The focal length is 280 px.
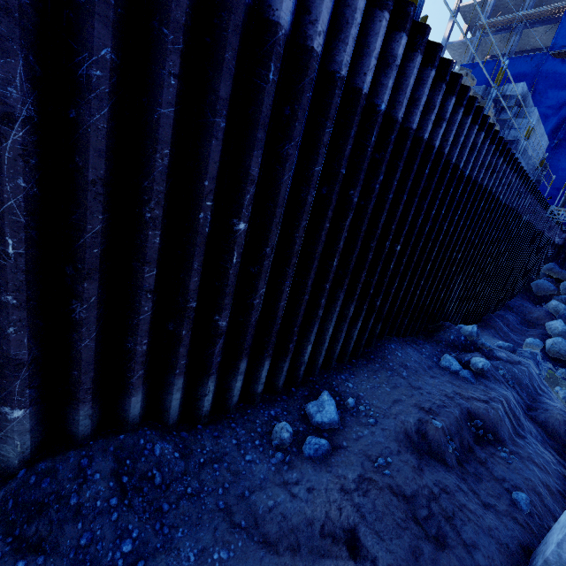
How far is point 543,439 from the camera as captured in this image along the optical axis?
680cm

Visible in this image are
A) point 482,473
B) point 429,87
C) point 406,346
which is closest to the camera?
point 429,87

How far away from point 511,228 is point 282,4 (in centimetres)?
1300

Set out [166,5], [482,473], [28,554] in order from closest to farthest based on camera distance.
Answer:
[166,5], [28,554], [482,473]

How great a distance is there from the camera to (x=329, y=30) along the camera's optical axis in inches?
130

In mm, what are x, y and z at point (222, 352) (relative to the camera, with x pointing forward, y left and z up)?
(4047, 866, -993)

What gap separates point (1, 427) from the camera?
8.72 ft

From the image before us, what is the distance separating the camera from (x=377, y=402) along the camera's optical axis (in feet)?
18.3

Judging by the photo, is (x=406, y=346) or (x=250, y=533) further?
(x=406, y=346)

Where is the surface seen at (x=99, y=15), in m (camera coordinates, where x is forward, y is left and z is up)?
(2.00, 1.29, 1.89)

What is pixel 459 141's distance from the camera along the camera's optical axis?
6.02 m

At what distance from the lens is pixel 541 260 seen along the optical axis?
20.6 metres

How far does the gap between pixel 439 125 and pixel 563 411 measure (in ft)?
26.8

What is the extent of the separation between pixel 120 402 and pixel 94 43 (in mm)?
3451

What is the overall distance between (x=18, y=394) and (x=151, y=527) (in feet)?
6.34

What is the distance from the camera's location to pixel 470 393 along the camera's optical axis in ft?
21.8

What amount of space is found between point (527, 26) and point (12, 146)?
47202mm

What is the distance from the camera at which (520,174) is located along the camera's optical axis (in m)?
9.55

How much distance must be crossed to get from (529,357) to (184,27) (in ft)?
44.5

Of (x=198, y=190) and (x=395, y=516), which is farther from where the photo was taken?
(x=395, y=516)

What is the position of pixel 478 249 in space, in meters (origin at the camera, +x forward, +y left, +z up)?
(9.98, -6.87, 1.17)

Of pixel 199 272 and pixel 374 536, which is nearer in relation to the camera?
pixel 199 272

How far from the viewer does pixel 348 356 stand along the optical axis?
651 cm
